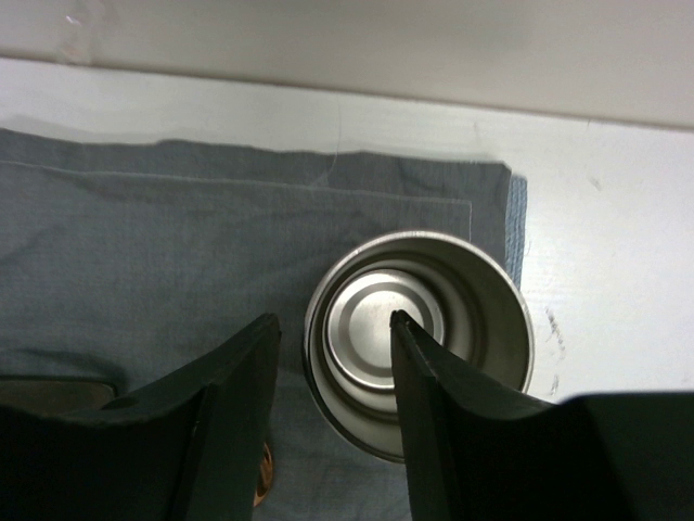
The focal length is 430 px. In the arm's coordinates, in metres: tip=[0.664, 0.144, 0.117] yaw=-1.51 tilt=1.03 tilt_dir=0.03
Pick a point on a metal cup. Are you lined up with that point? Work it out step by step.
Metal cup: at (477, 326)
Where the gripper would land, going straight down: (332, 321)
Offset right in the picture ≈ 0.057 m
Offset up in the picture ≈ -0.003 m
Picture right, in the arm's axes = (cos(yaw), sin(yaw)) = (cos(-1.51), sin(-1.51)) = (0.061, -0.998)
Picture up, in the arm's axes = (-sin(yaw), cos(yaw)) = (0.998, 0.061)
Move = offset right × picture right + offset up × picture up = 0.057 × (0.061, -0.998) + (-0.003) × (0.998, 0.061) = (0.000, -0.057) m
Goal = tip + move = (0.664, 0.144) + (0.000, -0.057) = (0.664, 0.087) m
Length of the move = √(0.000² + (-0.057)²) = 0.057 m
Lined up (within 0.02 m)? 0.057 ≥ 0.02, so no
